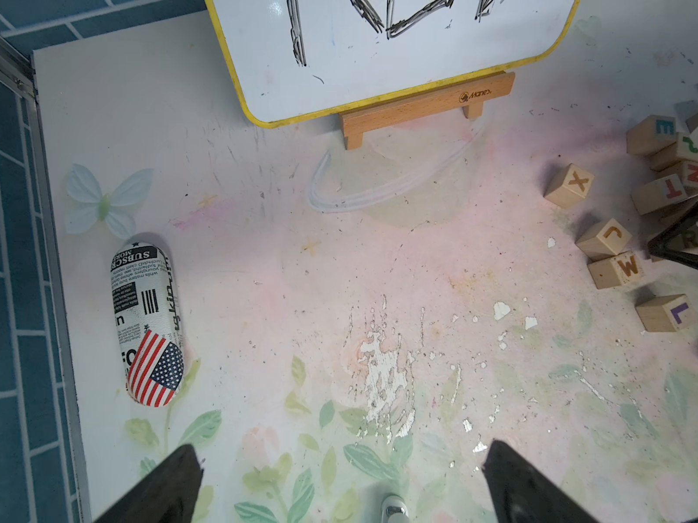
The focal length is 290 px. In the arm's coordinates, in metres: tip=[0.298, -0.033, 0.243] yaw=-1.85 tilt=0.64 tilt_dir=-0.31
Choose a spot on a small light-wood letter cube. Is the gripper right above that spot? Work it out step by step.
Small light-wood letter cube: at (617, 271)
Spot straight below the gripper: (336, 367)
Gap right in the image ≈ 0.297 m
Gap up in the image ≈ 0.095 m
Image right, in the arm's axes = (cos(yaw), sin(yaw)) = (cos(-1.85), sin(-1.85)) = (-0.276, -0.961)
Image up, in the arm's axes = (-sin(yaw), cos(yaw)) = (0.961, -0.276)
Move = gap right * image right + gap up * image up = 0.297 * (-0.276, -0.961) + 0.095 * (0.961, -0.276) = (0.009, -0.312) m
Target = tip + move = (0.298, -0.033) + (0.009, -0.312) = (0.307, -0.345) m
Length of the move = sqrt(0.009^2 + (-0.312)^2) = 0.312 m
Lined up (within 0.02 m)? 0.312 >= 0.02, so no
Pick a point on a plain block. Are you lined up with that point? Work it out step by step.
Plain block: at (666, 314)
Spot straight below the gripper: (336, 367)
Gap right in the image ≈ 0.345 m
Gap up in the image ≈ 0.051 m
Image right, in the arm's axes = (cos(yaw), sin(yaw)) = (cos(-1.85), sin(-1.85)) = (-0.276, -0.961)
Image up, in the arm's axes = (-sin(yaw), cos(yaw)) = (0.961, -0.276)
Move = gap right * image right + gap up * image up = 0.345 * (-0.276, -0.961) + 0.051 * (0.961, -0.276) = (-0.046, -0.346) m
Target = tip + move = (0.298, -0.033) + (-0.046, -0.346) = (0.252, -0.379) m
Length of the move = sqrt((-0.046)^2 + (-0.346)^2) = 0.349 m
Lined up (within 0.02 m)? 0.349 >= 0.02, so no
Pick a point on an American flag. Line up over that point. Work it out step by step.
American flag: at (157, 367)
Spot straight below the gripper: (336, 367)
Gap right in the image ≈ -0.180 m
Gap up in the image ≈ 0.005 m
Image right, in the arm's axes = (cos(yaw), sin(yaw)) = (cos(-1.85), sin(-1.85)) = (-0.276, -0.961)
Image up, in the arm's axes = (-sin(yaw), cos(yaw)) = (0.961, -0.276)
Move = gap right * image right + gap up * image up = -0.180 * (-0.276, -0.961) + 0.005 * (0.961, -0.276) = (0.054, 0.172) m
Target = tip + move = (0.298, -0.033) + (0.054, 0.172) = (0.352, 0.139) m
Length of the move = sqrt(0.054^2 + 0.172^2) = 0.180 m
Lined up to begin with (within 0.02 m)? 0.180 >= 0.02, so no
